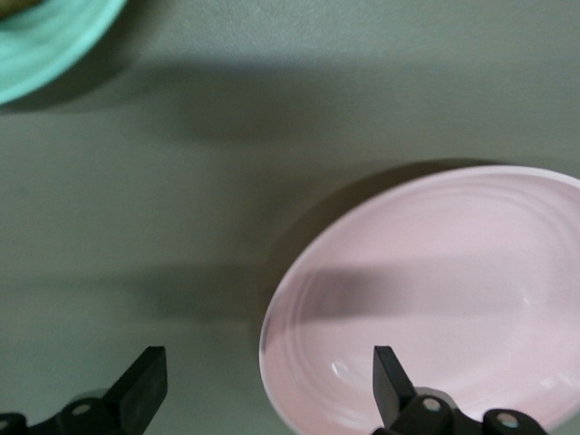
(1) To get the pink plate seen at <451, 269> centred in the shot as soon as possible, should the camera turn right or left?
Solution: Right.
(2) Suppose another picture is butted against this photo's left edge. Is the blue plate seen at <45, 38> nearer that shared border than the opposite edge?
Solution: Yes.
